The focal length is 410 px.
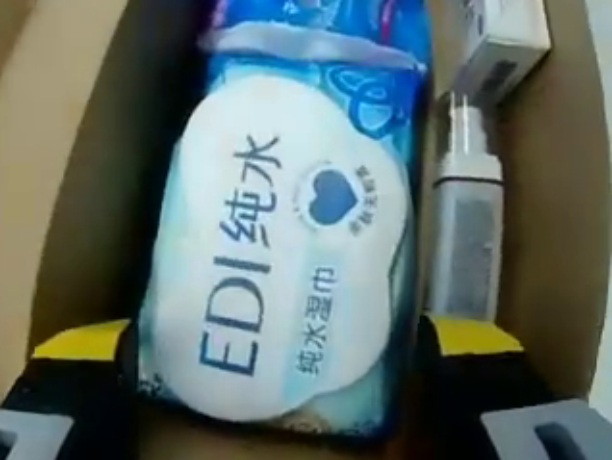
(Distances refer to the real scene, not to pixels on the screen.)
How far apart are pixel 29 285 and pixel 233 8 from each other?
0.128m

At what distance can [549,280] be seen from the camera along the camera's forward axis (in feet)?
0.390

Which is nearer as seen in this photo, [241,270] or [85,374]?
[85,374]

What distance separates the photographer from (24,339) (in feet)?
0.304

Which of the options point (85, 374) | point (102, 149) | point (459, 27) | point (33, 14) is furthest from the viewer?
point (33, 14)

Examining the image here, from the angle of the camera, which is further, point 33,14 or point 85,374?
point 33,14

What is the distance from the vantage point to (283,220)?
0.121 m

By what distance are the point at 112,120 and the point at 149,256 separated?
5.4 centimetres

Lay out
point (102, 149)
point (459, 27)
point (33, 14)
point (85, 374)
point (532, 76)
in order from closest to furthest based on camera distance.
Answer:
point (85, 374) < point (102, 149) < point (532, 76) < point (459, 27) < point (33, 14)

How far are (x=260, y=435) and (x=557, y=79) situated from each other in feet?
0.535

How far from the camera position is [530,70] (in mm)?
143

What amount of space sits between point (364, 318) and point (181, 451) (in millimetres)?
69

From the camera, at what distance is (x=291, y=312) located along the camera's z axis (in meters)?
0.119

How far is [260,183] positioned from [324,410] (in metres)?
0.076

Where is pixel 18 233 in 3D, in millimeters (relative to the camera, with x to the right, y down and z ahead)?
(-90, 6, 106)

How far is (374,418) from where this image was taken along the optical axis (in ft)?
0.422

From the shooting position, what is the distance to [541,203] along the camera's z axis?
131mm

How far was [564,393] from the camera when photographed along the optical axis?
9.6cm

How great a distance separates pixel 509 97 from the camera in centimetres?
16.2

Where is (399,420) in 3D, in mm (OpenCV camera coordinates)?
(36, 73, 139)

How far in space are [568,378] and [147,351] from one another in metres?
0.131

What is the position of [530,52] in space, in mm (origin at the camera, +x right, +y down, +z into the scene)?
(88, -62, 128)
